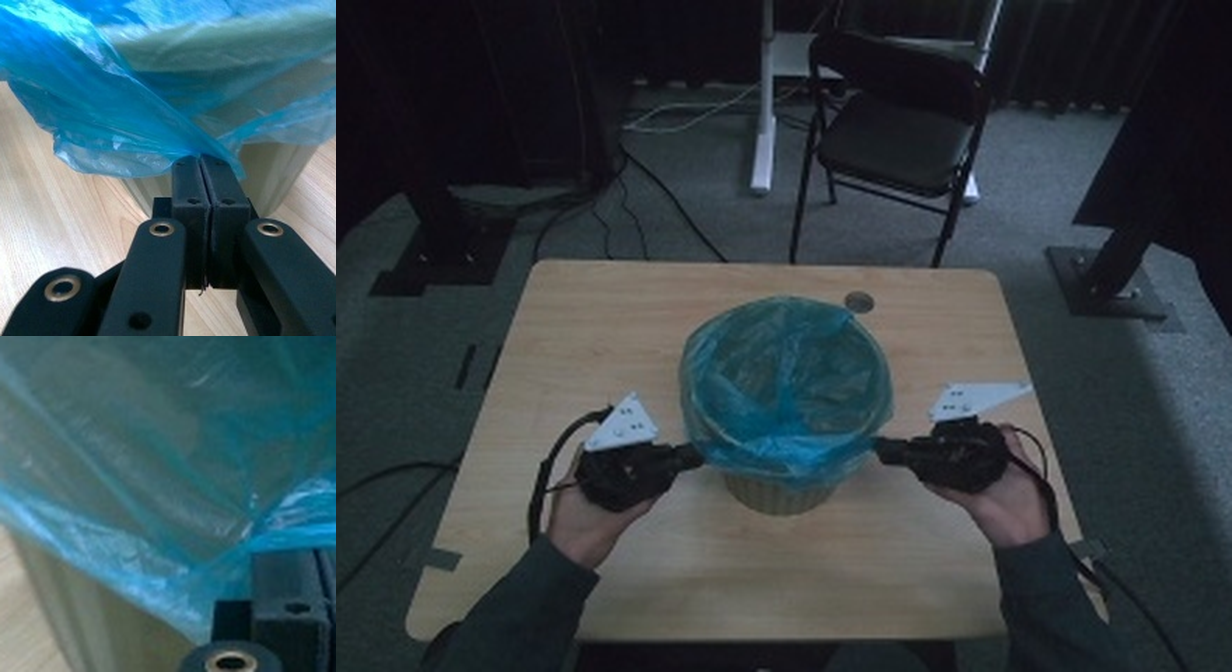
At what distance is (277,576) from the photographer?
0.09 m

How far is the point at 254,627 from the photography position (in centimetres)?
7.9

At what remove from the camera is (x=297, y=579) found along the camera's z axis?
3.52 inches

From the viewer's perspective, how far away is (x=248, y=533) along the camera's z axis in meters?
0.11

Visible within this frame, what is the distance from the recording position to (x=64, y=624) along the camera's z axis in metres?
0.21

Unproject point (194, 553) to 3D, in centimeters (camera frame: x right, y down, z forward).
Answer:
(0.6, 1.0, 12.1)

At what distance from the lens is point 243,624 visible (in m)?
0.09

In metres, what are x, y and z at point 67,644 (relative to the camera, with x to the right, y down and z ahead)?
(-0.035, 0.051, 0.224)

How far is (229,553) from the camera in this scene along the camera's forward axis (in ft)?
0.37

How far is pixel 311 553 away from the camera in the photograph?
3.93 inches

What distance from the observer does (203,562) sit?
0.12 meters
